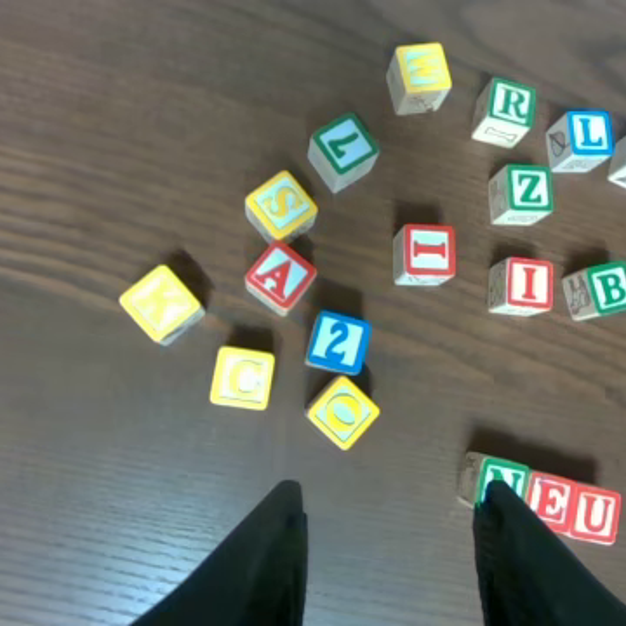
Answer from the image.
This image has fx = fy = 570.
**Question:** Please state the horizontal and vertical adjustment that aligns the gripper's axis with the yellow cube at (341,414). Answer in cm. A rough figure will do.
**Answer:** 2 centimeters left, then 11 centimeters down.

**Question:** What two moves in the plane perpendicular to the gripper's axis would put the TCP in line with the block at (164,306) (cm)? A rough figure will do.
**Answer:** 12 centimeters left, then 5 centimeters down.

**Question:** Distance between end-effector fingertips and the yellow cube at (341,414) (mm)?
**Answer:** 213 millimeters.

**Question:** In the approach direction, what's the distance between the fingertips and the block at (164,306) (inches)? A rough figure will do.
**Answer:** 8 inches.

